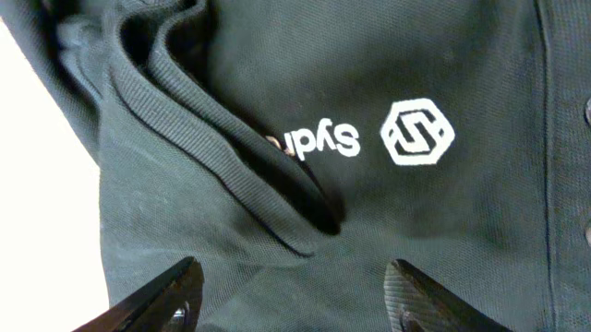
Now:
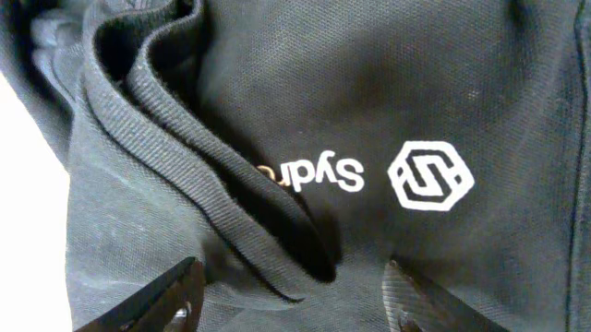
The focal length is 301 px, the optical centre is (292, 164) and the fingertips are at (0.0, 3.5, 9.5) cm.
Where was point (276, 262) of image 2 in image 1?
[287, 220]
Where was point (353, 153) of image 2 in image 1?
[348, 120]
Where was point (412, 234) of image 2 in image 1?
[405, 189]
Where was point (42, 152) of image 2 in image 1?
[69, 145]
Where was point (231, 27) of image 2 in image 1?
[233, 16]
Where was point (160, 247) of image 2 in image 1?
[183, 216]
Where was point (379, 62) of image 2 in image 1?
[365, 35]
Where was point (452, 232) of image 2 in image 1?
[441, 184]
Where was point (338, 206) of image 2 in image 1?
[339, 169]
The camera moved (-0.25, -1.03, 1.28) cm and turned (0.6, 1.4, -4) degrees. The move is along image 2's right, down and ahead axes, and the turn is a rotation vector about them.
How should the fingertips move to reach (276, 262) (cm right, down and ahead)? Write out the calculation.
In image 1: (287, 220)
Lens distortion: small
Corrected for the turn = (287, 220) rotated by (-0.6, -1.4, 4) degrees = (276, 223)
Disparity in y = 223 - 262 = -39 px
Pixels from centre = 223 - 164 = 59 px
Depth = (focal length * move down - pixels from centre * move ahead) / disparity = (301 * (-1.03) - 59 * 1.28) / (-39) = (-310.03 - 75.52) / (-39) = -385.55 / (-39) = 9.9 cm
Right of the camera = (x - centre x) * depth / focal length = (276 - 292) * 9.9 / 301 = -0.5 cm
Down from the camera = (y - centre y) * depth / focal length = (262 - 164) * 9.9 / 301 = 3.2 cm
Offset = (right, down, depth) - fingertips = (-0.5, 3.2, 9.9) - (0.0, 3.5, 9.5) = (-0.5, -0.3, 0.4) cm
Would closing now pinch that exact spot? yes
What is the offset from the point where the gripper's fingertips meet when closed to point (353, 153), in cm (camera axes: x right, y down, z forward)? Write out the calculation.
In image 1: (348, 120)
Lens distortion: small
Corrected for the turn = (348, 120) rotated by (-0.6, -1.4, 4) degrees = (343, 127)
Disparity in y = 127 - 153 = -26 px
Pixels from centre = 127 - 164 = -37 px
Depth = (focal length * move down - pixels from centre * move ahead) / disparity = (301 * (-1.03) - (-37) * 1.28) / (-26) = (-310.03 - (-47.36)) / (-26) = -262.67 / (-26) = 10.1 cm
Right of the camera = (x - centre x) * depth / focal length = (353 - 292) * 10.1 / 301 = 2.0 cm
Down from the camera = (y - centre y) * depth / focal length = (153 - 164) * 10.1 / 301 = -0.4 cm
Offset = (right, down, depth) - fingertips = (2.0, -0.4, 10.1) - (0.0, 3.5, 9.5) = (2.0, -3.9, 0.6) cm
Would closing now pinch that exact spot? no
